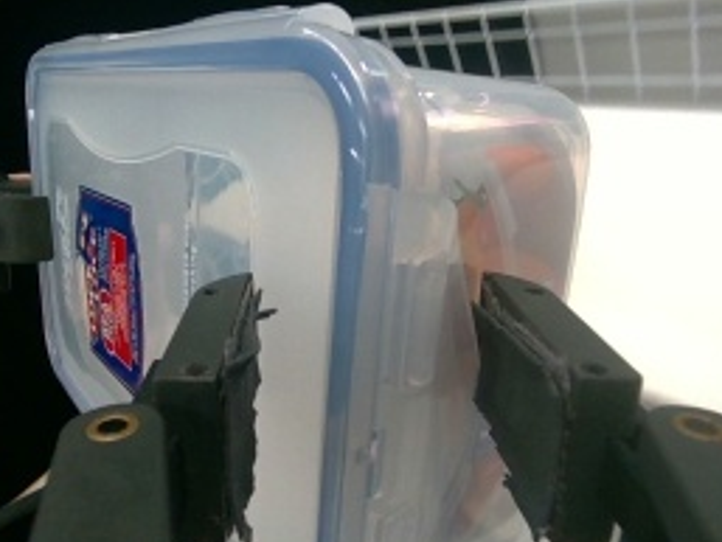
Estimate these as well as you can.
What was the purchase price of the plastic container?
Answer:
The purchase price of the container cannot be determined from the photo.
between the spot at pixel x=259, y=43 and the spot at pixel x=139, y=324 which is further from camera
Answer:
the spot at pixel x=139, y=324
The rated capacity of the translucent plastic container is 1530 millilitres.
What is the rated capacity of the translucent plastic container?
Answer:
The rated capacity of the container is 1530 millilitres.
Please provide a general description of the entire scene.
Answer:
A translucent plastic container with a blue seal and a blue and red label is positioned at the dark jaws of a gripper. Something orange is faintly visible through its side. A white grid-like structure and a bright white surface appear in the background on the right, while the far left is dark.
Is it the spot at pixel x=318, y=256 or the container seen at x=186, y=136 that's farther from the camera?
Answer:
the container seen at x=186, y=136
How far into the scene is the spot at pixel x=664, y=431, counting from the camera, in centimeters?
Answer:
6.8 cm
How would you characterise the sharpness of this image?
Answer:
Somewhat soft and blurry.
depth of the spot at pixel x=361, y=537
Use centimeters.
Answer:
9.6 cm
